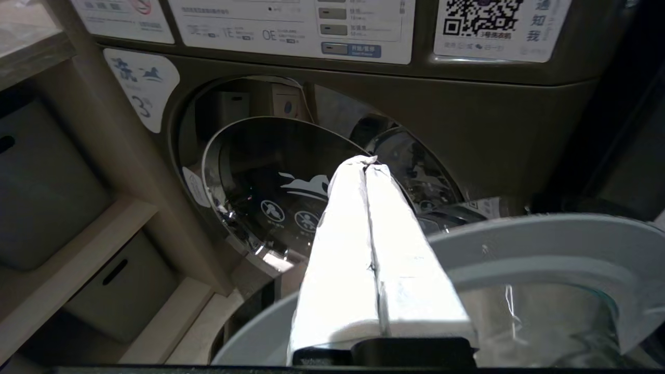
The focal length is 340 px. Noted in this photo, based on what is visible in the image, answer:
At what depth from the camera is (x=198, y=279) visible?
1.185 m

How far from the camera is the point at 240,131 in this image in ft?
1.660

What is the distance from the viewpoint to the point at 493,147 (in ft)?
1.211

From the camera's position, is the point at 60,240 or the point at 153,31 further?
the point at 60,240

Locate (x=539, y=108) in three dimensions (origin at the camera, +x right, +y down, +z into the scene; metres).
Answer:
(0.196, -0.078, 0.314)

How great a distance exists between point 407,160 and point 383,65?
0.134 metres

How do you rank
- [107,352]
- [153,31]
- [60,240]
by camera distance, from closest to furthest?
[153,31] < [60,240] < [107,352]

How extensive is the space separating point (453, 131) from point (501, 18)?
0.416 ft

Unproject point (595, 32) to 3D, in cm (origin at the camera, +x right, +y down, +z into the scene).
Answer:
(20.8, -12.4, 26.1)

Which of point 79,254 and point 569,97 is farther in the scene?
point 79,254

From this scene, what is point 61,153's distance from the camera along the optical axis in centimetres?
74.3

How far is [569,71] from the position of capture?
284 mm

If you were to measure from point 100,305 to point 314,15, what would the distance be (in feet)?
3.204

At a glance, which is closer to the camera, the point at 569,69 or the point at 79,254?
the point at 569,69

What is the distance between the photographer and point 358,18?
0.310 m

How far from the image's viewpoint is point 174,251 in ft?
3.426

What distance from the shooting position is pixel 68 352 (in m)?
1.086

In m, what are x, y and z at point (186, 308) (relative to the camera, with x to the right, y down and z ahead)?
(-0.482, 0.396, 1.143)

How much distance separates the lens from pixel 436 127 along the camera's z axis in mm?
372

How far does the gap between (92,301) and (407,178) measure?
90.3 cm

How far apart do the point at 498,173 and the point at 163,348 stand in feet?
3.642

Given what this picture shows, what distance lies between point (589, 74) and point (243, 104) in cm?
38.1

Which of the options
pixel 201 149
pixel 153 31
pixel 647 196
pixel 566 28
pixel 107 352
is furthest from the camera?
pixel 107 352
